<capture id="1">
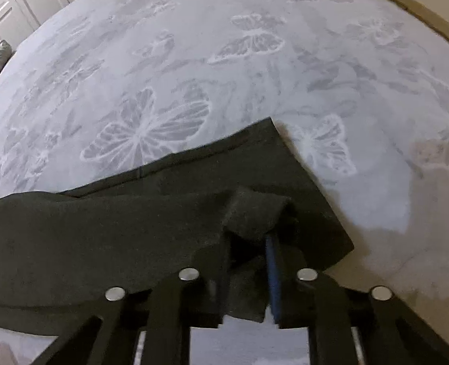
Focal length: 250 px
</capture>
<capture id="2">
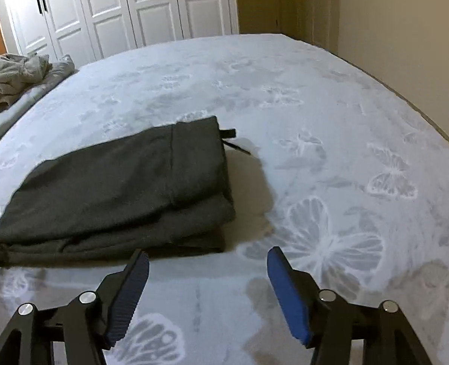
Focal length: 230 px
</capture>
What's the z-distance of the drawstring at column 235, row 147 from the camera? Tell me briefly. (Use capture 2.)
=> 31.8 centimetres.
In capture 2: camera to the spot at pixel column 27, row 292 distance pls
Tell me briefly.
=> Around 16.5 centimetres.
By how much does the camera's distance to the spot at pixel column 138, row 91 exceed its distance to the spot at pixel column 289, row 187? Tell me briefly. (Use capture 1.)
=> Looks like 9.6 centimetres.
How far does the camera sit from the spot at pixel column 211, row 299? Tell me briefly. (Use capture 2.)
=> Estimated at 17.1 centimetres.
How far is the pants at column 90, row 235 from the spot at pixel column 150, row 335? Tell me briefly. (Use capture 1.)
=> Around 15.2 centimetres, point to point.
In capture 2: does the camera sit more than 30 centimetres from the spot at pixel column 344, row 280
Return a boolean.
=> False
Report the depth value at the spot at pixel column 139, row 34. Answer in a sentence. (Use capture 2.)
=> It's 160.6 centimetres away.
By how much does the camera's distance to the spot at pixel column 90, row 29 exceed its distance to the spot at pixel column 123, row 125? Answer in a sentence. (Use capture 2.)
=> That's about 105.8 centimetres.
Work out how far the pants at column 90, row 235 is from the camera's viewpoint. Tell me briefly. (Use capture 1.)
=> Approximately 17.5 centimetres.
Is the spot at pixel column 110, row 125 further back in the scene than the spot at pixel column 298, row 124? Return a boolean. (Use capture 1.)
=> True
